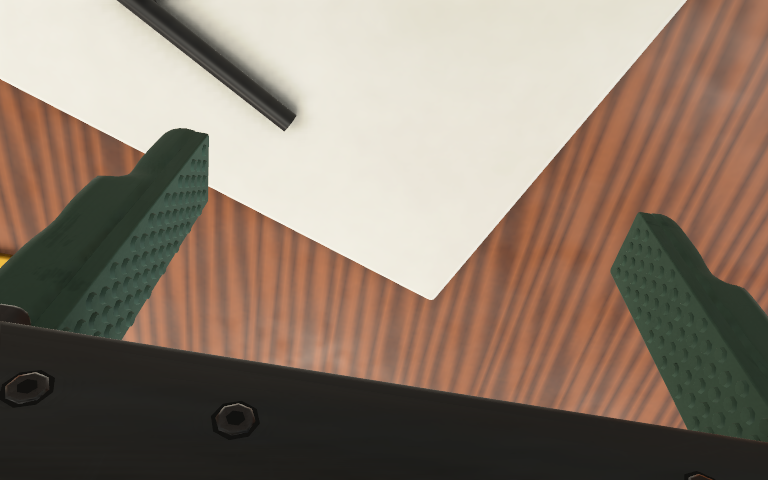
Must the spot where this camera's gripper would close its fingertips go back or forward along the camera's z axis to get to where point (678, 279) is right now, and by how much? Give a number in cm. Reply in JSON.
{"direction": "back", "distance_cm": 2.5}

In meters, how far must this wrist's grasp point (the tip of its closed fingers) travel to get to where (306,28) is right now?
0.28

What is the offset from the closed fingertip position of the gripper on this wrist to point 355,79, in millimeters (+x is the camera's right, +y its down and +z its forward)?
(-30, -106, 259)

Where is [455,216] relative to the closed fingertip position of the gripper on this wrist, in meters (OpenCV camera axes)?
(0.048, -0.010, 0.316)

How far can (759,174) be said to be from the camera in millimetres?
451

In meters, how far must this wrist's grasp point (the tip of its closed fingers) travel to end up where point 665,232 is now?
0.06

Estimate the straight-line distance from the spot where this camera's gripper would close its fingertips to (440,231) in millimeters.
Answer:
327

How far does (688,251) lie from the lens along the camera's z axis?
0.13 metres

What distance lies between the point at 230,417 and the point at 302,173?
0.40m

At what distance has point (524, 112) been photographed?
41.9cm

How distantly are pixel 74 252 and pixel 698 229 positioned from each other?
0.50 metres

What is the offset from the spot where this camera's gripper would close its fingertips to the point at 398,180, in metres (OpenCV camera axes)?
(0.002, -0.038, 0.301)

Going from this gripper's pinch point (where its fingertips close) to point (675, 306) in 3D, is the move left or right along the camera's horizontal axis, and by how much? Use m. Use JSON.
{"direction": "right", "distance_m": 0.054}

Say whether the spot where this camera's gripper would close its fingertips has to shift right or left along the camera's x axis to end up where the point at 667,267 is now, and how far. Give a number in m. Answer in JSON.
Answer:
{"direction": "right", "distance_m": 0.055}

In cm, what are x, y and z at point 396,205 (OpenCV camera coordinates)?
(1.0, -2.8, 46.5)

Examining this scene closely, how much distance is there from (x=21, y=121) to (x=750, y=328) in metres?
0.51

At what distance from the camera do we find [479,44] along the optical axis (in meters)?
0.40

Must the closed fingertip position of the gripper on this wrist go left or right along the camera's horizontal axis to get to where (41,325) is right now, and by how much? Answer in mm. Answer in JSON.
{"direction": "left", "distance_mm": 58}

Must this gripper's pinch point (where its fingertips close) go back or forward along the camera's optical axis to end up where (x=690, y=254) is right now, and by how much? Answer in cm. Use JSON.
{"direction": "back", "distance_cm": 1.9}

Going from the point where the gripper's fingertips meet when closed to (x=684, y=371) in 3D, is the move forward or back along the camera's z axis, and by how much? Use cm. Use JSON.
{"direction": "back", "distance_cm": 3.4}
